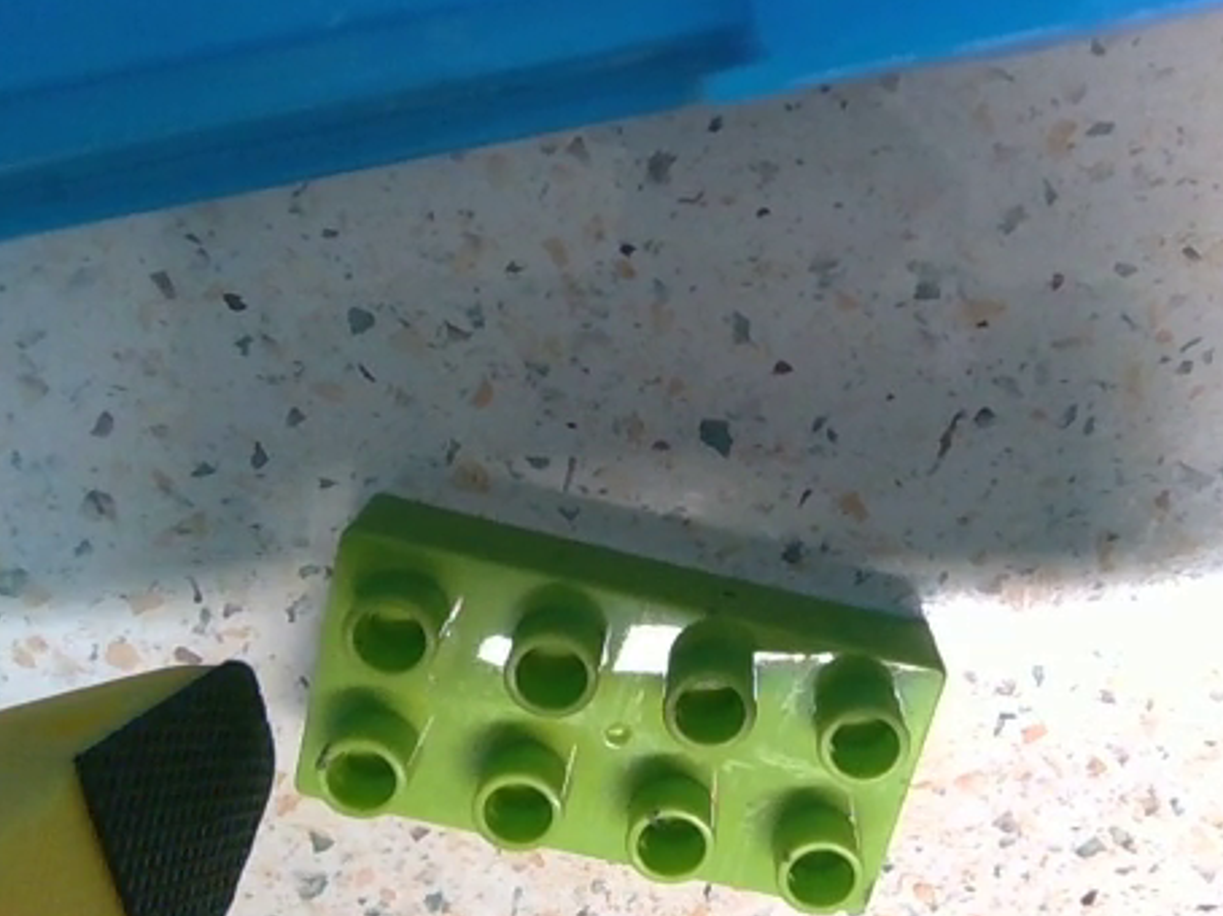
In reality, the lime green two-by-four lego is 0.03 m wide.
Measured from the camera, the lime green two-by-four lego is 0.11 m away.
At full length, the lime green two-by-four lego measures close to 0.06 m.
